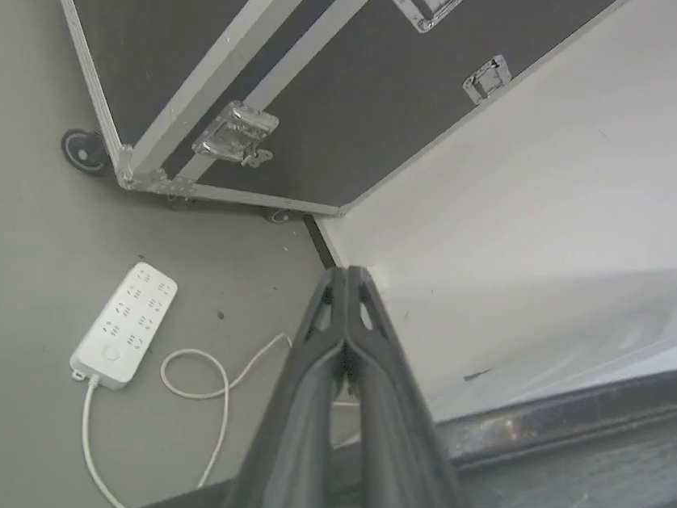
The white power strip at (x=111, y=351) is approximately 10cm in width.
